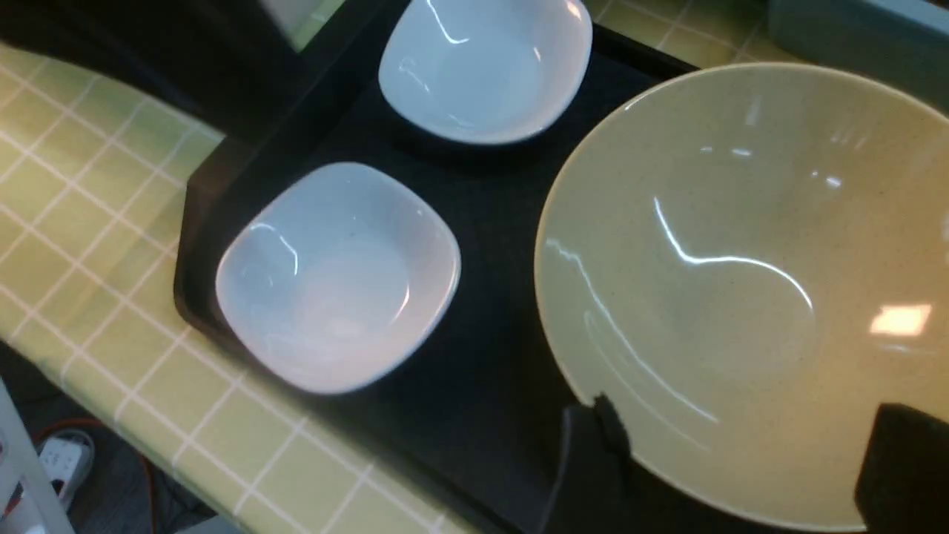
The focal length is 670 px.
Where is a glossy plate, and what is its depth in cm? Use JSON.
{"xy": [341, 265], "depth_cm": 38.7}
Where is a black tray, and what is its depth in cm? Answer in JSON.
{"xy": [456, 417], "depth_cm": 35.3}
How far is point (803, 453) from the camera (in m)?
0.297
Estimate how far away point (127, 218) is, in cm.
42.1
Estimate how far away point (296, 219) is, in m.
0.389
